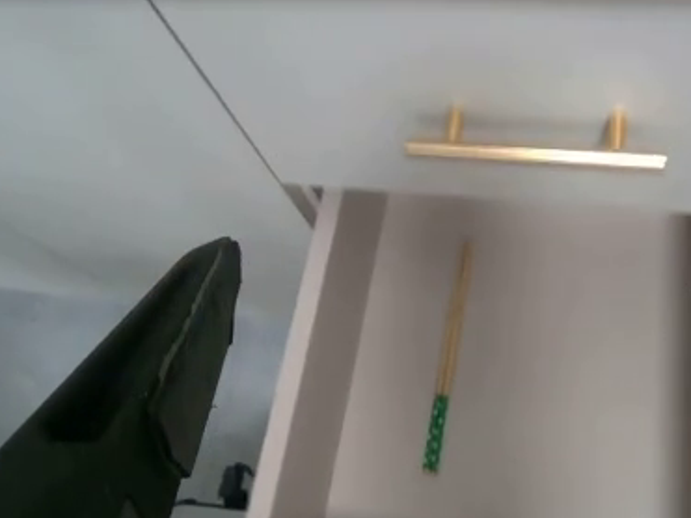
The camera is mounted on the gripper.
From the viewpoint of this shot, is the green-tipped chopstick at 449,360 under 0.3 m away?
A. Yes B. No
B
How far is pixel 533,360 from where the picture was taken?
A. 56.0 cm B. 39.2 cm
A
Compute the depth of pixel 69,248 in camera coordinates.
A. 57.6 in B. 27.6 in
B
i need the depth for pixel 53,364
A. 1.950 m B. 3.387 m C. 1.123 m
C
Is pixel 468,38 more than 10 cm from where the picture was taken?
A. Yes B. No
A
